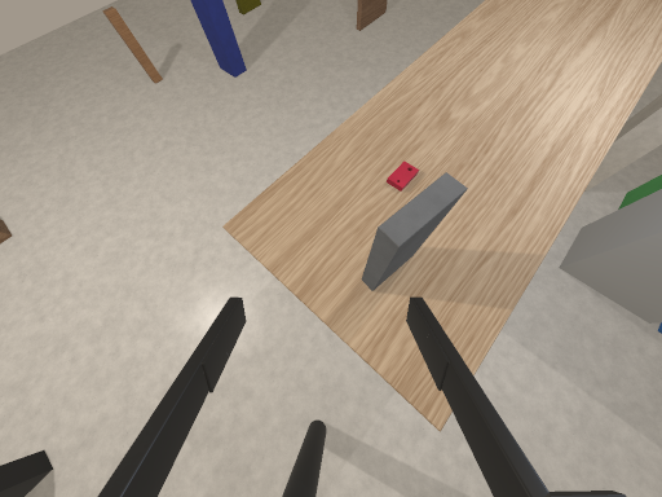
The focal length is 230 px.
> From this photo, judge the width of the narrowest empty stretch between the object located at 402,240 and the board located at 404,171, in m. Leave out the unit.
0.132
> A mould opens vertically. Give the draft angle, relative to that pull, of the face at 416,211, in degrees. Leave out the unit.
90
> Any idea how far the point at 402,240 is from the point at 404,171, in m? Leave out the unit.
0.343
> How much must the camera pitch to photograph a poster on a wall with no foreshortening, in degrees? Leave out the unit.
68
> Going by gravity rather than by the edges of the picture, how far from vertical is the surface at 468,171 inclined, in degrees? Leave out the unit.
90
